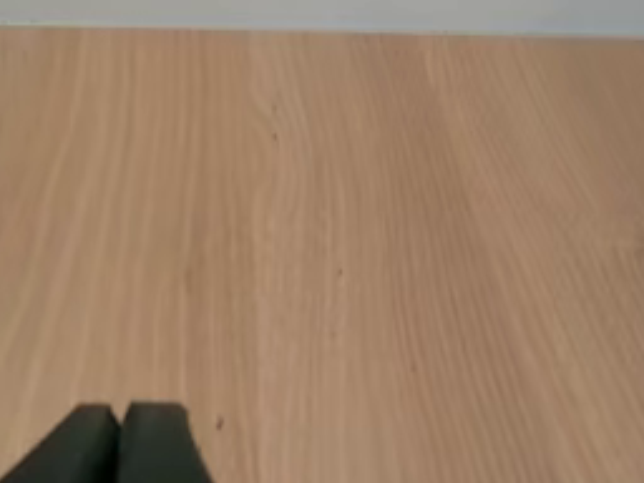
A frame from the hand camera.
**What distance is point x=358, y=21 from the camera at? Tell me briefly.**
47.8 cm or so.

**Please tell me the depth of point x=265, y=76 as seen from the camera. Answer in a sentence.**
The camera is 43.8 cm from point x=265, y=76.

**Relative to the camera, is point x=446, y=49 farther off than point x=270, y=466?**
yes

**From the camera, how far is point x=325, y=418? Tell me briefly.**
28.6 cm from the camera.

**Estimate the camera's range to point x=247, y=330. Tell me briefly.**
Somewhere near 31.1 cm.

